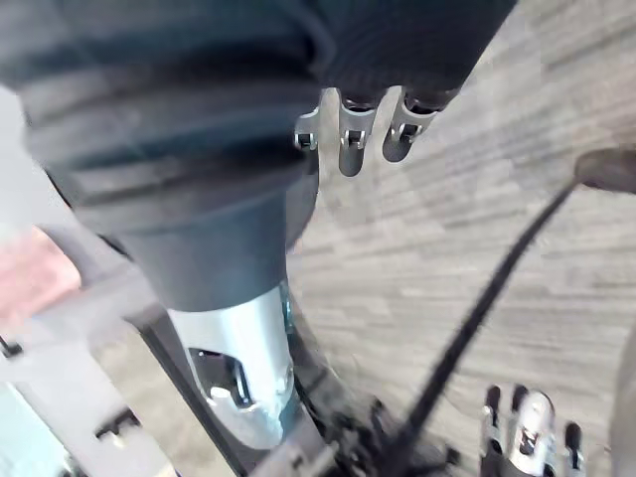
State how much farther from the camera the spot at [95, 278] is than the spot at [203, 298]. [inches] Tell me briefly.
Answer: It's 49 inches farther away.
Which is the more faraway one, the spot at [355, 133] or the spot at [237, 410]? Tell me briefly.
Answer: The spot at [355, 133], it's more distant.
Is the spot at [442, 337] nearer than 24 inches to the camera or not?
Answer: No.
How far does the spot at [355, 133] sit from the spot at [109, 409]? [inches] Tell me briefly.
Answer: Just about 68 inches.
I want to know how far the spot at [212, 436] is from the spot at [237, 410]. [inches] Tell me briefly.
Answer: It's about 55 inches.
Where along the depth axis is the spot at [212, 436], counting from the camera? [inches] Tell me briefly.
Answer: I'd estimate 49 inches.
What distance separates the spot at [442, 337] from the spot at [203, 298]? [inches] Tell me briefly.
Answer: Roughly 39 inches in a straight line.
In this picture, how far from the camera is the spot at [109, 409]? [inches] Tell me briefly.
Answer: It's about 53 inches away.
